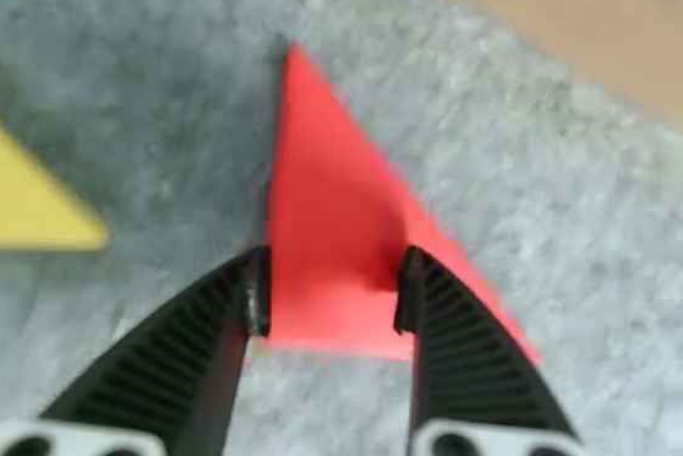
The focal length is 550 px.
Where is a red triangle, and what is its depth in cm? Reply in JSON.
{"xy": [347, 217], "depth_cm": 11.6}
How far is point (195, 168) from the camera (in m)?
0.118
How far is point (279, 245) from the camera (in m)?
0.114
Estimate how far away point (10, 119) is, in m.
0.112
